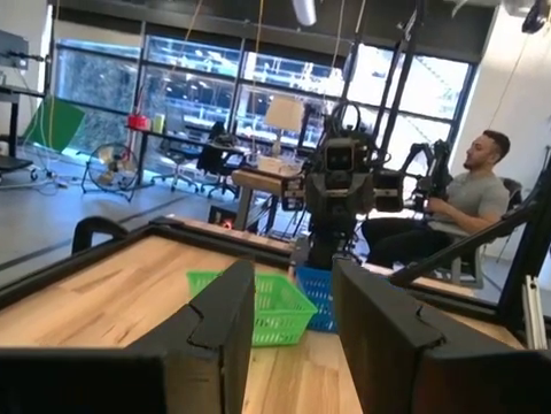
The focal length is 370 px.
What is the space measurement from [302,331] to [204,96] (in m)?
4.51

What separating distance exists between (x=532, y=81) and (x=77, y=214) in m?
4.59

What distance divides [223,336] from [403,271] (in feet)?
2.40

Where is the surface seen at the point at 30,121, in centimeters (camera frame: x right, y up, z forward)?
(-308.8, 107.8, 454.2)

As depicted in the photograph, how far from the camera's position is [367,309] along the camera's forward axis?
0.08 metres

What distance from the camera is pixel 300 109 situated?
2.35 meters

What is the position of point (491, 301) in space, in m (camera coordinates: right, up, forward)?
(0.438, -0.192, 0.764)

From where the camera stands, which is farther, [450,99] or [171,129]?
[171,129]

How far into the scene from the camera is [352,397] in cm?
41.2

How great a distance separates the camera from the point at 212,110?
4630 millimetres

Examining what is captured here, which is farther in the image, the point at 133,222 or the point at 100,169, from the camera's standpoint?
the point at 100,169

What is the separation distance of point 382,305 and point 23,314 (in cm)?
48.2

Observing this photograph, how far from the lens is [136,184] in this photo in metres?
4.46

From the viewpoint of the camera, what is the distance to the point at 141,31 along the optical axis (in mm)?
4625

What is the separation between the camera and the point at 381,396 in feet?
0.25

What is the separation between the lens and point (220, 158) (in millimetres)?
4425

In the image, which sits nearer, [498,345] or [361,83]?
[498,345]

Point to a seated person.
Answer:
(472, 196)
